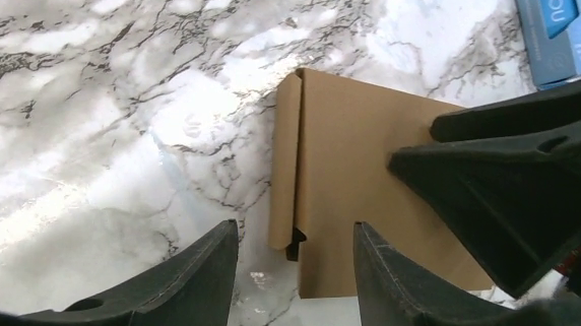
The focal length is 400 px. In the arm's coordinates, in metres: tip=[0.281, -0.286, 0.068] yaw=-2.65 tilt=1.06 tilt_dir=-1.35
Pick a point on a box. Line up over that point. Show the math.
Box: at (556, 13)
Spot straight below the gripper: (250, 230)
Gap right in the image ≈ 0.220 m
Gap up in the image ≈ 0.158 m
Image right, in the arm's axes = (cos(yaw), sin(yaw)) = (cos(-2.65), sin(-2.65)) = (-0.882, -0.472)
Image up, in the arm's axes = (-sin(yaw), cos(yaw)) = (0.472, -0.882)
Move = gap right × image right + gap up × image up = 0.220 × (-0.882, -0.472) + 0.158 × (0.472, -0.882) = (-0.119, -0.243) m
Goal = tip + move = (0.281, -0.286) + (-0.119, -0.243) = (0.162, -0.529) m
Distance to move = √((-0.119)² + (-0.243)²) = 0.271 m
Lined up before moving (within 0.02 m)? 0.271 ≥ 0.02, so no
